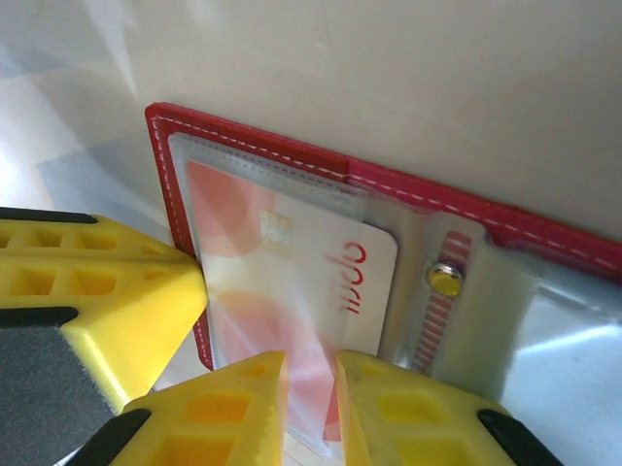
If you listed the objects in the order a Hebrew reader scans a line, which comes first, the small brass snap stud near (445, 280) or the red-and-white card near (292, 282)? the small brass snap stud
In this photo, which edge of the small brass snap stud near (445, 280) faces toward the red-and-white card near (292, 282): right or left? left
